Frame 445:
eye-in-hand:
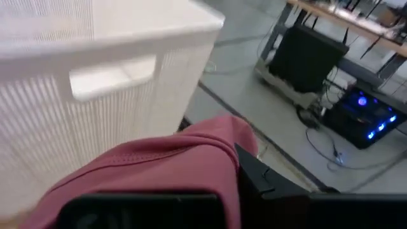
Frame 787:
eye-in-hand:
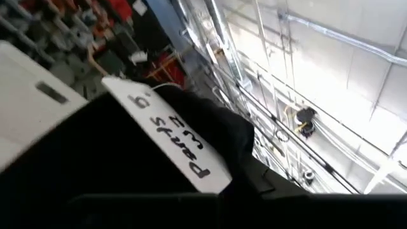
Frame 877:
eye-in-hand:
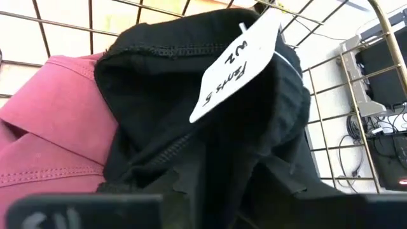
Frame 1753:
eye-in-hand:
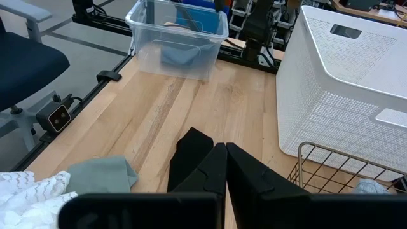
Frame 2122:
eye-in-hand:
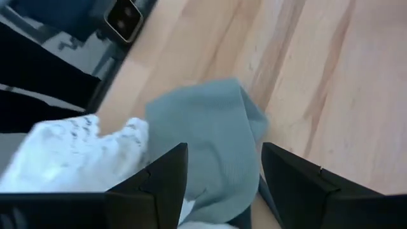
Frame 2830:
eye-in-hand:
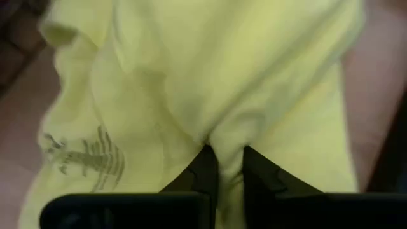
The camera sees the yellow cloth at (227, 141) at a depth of 9 centimeters.
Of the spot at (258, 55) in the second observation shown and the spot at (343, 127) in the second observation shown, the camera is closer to the spot at (343, 127) in the second observation shown.
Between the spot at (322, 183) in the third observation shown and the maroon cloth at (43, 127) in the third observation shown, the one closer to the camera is the spot at (322, 183) in the third observation shown.
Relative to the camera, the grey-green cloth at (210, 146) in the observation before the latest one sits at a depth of 18 centimeters.
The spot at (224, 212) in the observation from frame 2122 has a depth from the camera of 16 centimeters.
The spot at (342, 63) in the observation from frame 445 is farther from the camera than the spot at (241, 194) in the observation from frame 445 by 170 centimeters.
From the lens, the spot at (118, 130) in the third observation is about 13 centimeters away.
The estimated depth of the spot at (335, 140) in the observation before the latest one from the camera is 18 centimeters.
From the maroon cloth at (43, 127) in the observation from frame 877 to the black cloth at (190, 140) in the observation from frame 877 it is 8 centimeters.
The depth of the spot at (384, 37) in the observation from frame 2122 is 19 centimeters.
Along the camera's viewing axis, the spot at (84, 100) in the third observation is 12 centimeters out.
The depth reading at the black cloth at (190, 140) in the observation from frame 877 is 10 centimeters.
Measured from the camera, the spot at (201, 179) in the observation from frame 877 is 8 centimeters away.
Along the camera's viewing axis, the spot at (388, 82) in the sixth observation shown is 15 centimeters out.
